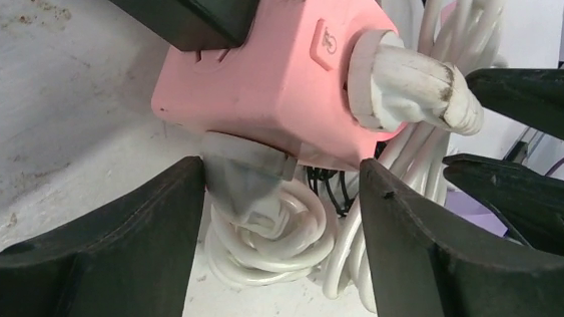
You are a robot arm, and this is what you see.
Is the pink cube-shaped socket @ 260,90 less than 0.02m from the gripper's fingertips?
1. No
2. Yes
1
